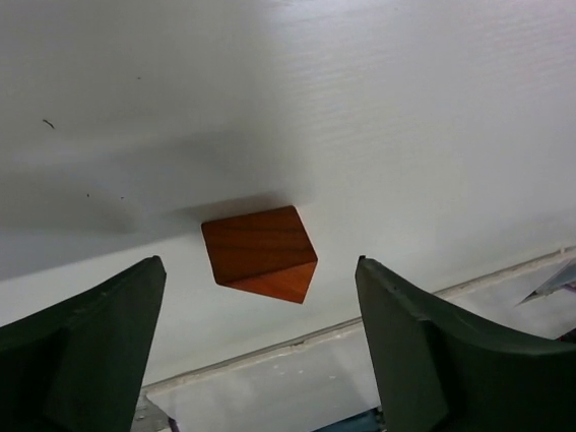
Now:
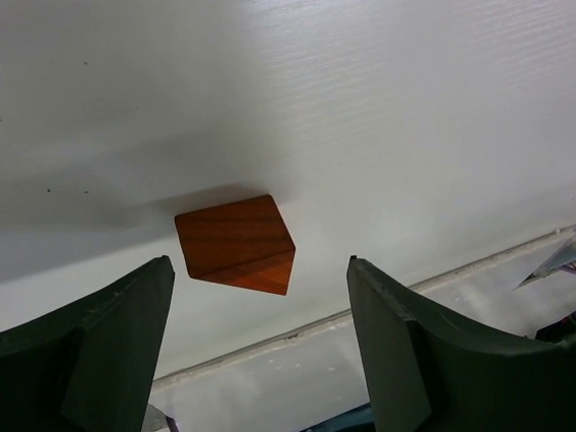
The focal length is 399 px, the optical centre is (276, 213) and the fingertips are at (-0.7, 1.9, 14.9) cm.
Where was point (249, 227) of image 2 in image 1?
[274, 237]
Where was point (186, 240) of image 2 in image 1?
[213, 247]
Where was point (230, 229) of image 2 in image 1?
[254, 238]
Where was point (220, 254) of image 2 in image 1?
[245, 263]
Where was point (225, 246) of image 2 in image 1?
[249, 255]
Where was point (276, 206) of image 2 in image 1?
[300, 218]
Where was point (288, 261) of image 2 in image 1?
[309, 272]
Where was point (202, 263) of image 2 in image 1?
[228, 271]
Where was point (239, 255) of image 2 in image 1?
[263, 264]
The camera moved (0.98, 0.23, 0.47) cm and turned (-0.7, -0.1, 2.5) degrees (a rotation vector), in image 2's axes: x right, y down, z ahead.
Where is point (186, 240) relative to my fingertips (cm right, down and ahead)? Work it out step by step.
Same point in image 1: (213, 247)
Lens distortion: small
Without the rotation = (213, 247) rotated by (0.7, 0.1, -2.5) degrees = (215, 245)
Parallax in x = 215 − 186 = 29 px
Pixels from centre = 215 − 276 = -61 px
Depth = (focal length × move right − pixels from centre × move ahead) ÷ parallax = (399 × 0.98 − (-61) × 0.47) ÷ 29 = (391.02 − (-28.67)) ÷ 29 = 419.69 ÷ 29 = 14.5 cm
Right of the camera = (x − centre x) × depth ÷ focal length = (186 − 276) × 14.5 ÷ 399 = -3.3 cm
Down from the camera = (y − centre y) × depth ÷ focal length = (240 − 213) × 14.5 ÷ 399 = 1.0 cm
From the fingertips = (right, down, depth) − fingertips = (-3.3, 1.0, 14.5) − (-0.7, 1.9, 14.9) = (-2.6, -0.9, -0.4) cm
Is that point where the fingertips would close? maybe
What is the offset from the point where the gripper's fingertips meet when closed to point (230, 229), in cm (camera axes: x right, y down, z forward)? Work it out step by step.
Same point in image 1: (254, 238)
Lens distortion: small
Without the rotation = (254, 238) rotated by (0.7, 0.1, -2.5) degrees = (256, 234)
Parallax in x = 256 − 230 = 26 px
Pixels from centre = 256 − 276 = -20 px
Depth = (focal length × move right − pixels from centre × move ahead) ÷ parallax = (399 × 0.98 − (-20) × 0.47) ÷ 26 = (391.02 − (-9.4)) ÷ 26 = 400.42 ÷ 26 = 15.4 cm
Right of the camera = (x − centre x) × depth ÷ focal length = (230 − 276) × 15.4 ÷ 399 = -1.8 cm
Down from the camera = (y − centre y) × depth ÷ focal length = (229 − 213) × 15.4 ÷ 399 = 0.6 cm
From the fingertips = (right, down, depth) − fingertips = (-1.8, 0.6, 15.4) − (-0.7, 1.9, 14.9) = (-1.1, -1.3, 0.5) cm
Is that point where the fingertips would close? maybe
